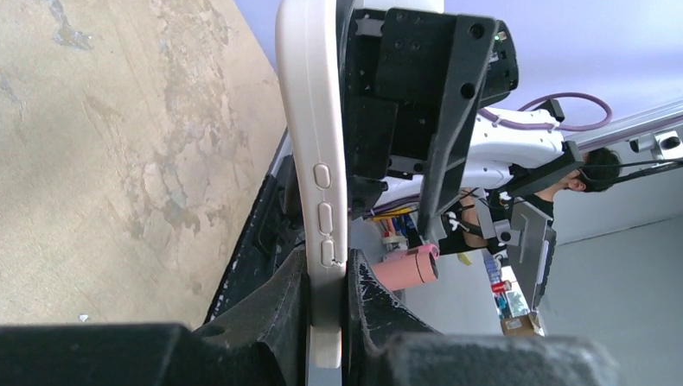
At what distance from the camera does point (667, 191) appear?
2898 mm
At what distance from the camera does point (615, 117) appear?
722 mm
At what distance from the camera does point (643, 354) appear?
2577 mm
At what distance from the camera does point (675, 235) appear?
2990 mm
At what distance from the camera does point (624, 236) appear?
3137 mm
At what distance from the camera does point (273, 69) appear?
685 mm
